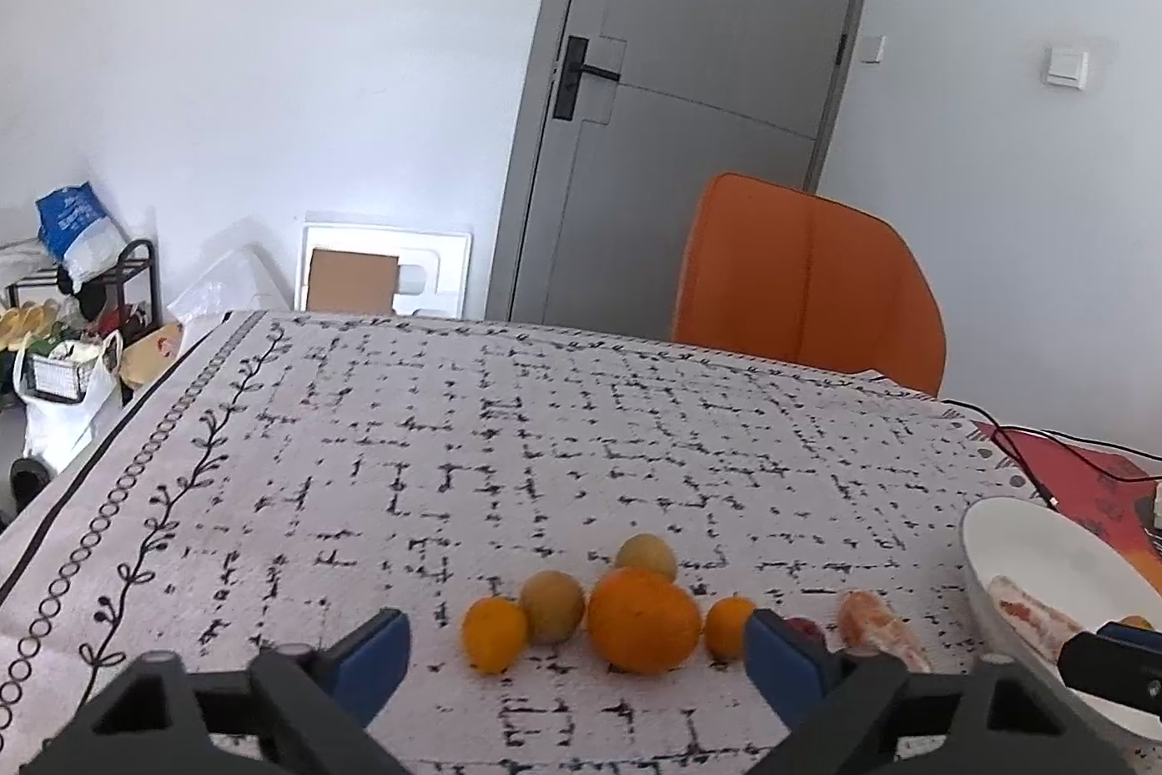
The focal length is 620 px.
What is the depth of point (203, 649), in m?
0.187
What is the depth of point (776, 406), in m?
0.457
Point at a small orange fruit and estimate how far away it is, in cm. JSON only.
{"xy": [644, 623], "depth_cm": 21.2}
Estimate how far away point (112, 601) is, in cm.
18.8
